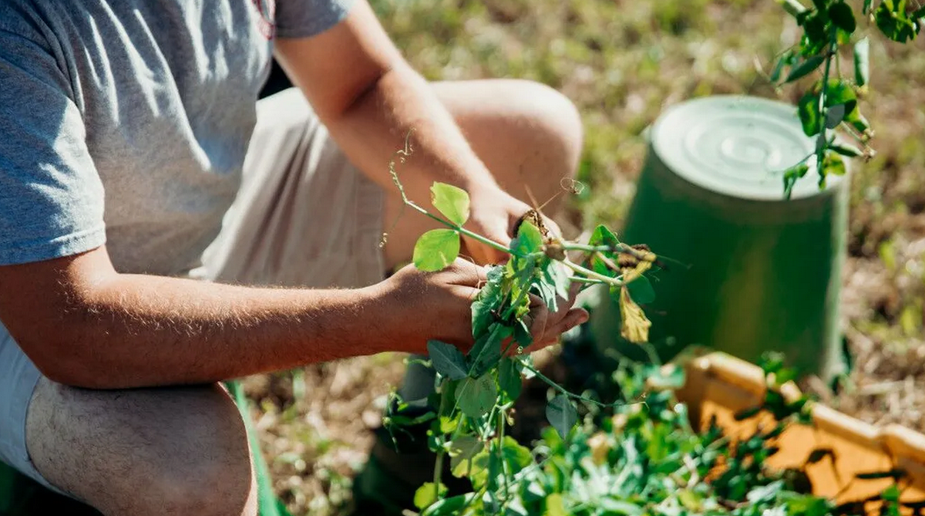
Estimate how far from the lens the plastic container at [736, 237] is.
171 cm
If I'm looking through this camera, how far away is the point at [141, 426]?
131 cm
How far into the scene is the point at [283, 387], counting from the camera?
184 cm
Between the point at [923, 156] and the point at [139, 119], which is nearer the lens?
The point at [139, 119]
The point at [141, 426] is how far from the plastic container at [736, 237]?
69 cm
